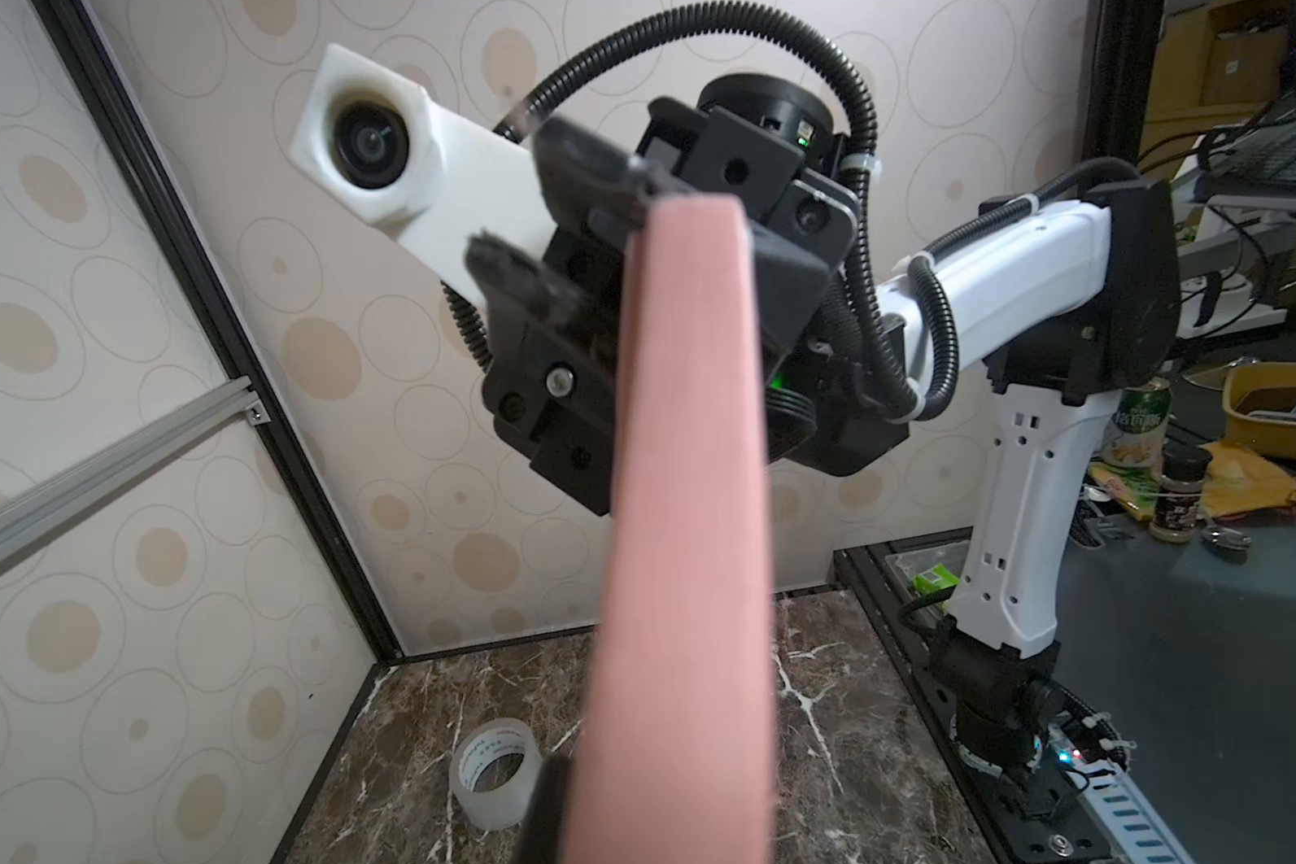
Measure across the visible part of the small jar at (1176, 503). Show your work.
True size ≈ 11.3 cm
Opposite edges: (1168, 542), (1189, 445)
Size in pixels = √((1189 − 1168)² + (542 − 445)²) = 99 px
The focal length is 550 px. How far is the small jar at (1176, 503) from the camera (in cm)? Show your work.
Depth = focal length × true size ÷ size in pixels = 550 × 11.3 ÷ 99 = 62.8 cm
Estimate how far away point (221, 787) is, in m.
0.599
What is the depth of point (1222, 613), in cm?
57.6
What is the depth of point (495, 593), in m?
0.867
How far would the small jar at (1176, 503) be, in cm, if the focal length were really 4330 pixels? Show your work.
Depth = focal length × true size ÷ size in pixels = 4330 × 11.3 ÷ 99 = 494.2 cm
